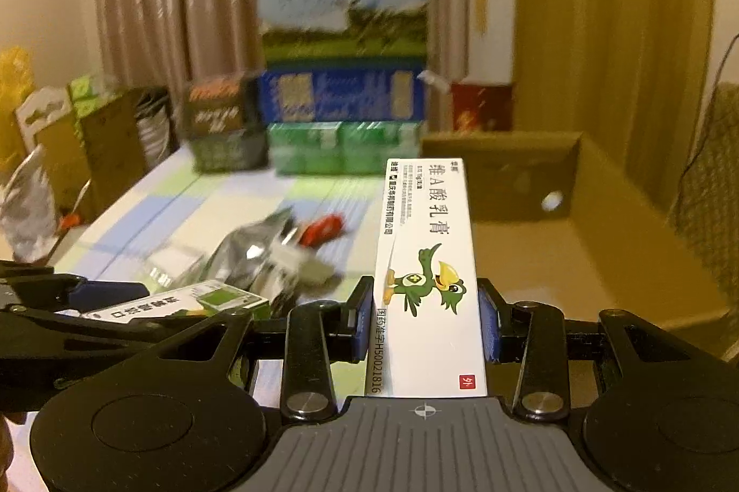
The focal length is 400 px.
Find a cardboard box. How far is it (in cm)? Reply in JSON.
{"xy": [426, 339], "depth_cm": 11.1}
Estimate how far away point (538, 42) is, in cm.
74.4
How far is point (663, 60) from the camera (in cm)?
75.0
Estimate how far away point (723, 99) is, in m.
0.642
